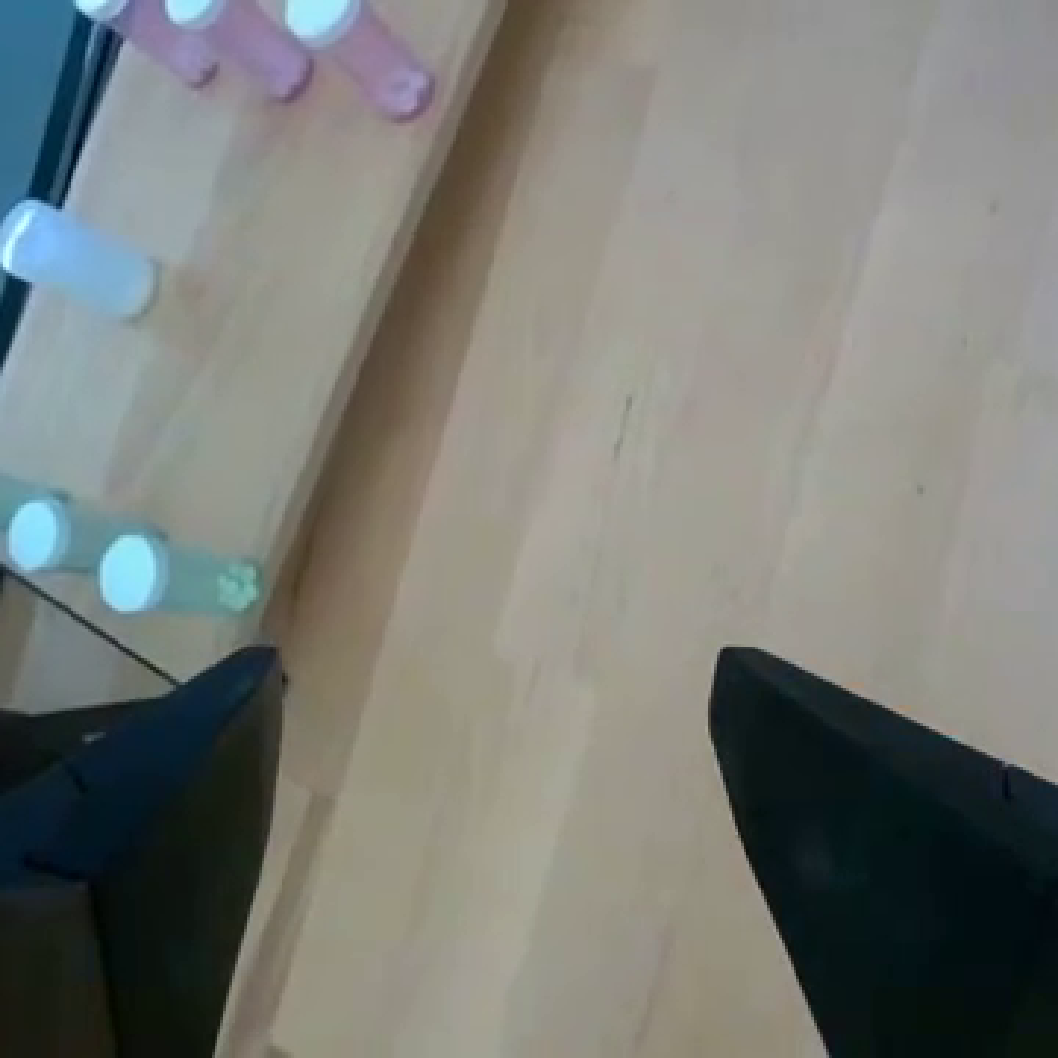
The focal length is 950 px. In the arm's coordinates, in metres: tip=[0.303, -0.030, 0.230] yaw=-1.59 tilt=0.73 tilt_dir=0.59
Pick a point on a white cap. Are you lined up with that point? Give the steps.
White cap: pixel (136, 562)
Going straight down, the gripper lands at: (766, 741)
Gap right in the image ≈ -0.185 m
Gap up in the image ≈ 0.059 m
Image right, in the arm's axes = (cos(yaw), sin(yaw)) = (cos(-1.59), sin(-1.59)) = (-0.019, -1.000)
Image up, in the arm's axes = (-sin(yaw), cos(yaw)) = (1.000, -0.019)
Move = gap right × image right + gap up × image up = -0.185 × (-0.019, -1.000) + 0.059 × (1.000, -0.019) = (0.063, 0.184) m
Goal = tip + move = (0.303, -0.030) + (0.063, 0.184) = (0.366, 0.154) m
Distance to move = √(0.063² + 0.184²) = 0.194 m
Lined up (within 0.02 m)? 0.194 ≥ 0.02, so no
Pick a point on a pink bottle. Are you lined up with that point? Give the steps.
Pink bottle: pixel (186, 63)
Going straight down, the gripper lands at: (766, 741)
Gap right in the image ≈ -0.212 m
Gap up in the image ≈ 0.296 m
Image right, in the arm's axes = (cos(yaw), sin(yaw)) = (cos(-1.59), sin(-1.59)) = (-0.019, -1.000)
Image up, in the arm's axes = (-sin(yaw), cos(yaw)) = (1.000, -0.019)
Move = gap right × image right + gap up × image up = -0.212 × (-0.019, -1.000) + 0.296 × (1.000, -0.019) = (0.300, 0.206) m
Goal = tip + move = (0.303, -0.030) + (0.300, 0.206) = (0.603, 0.176) m
Distance to move = √(0.300² + 0.206²) = 0.364 m
Lined up (within 0.02 m)? 0.364 ≥ 0.02, so no
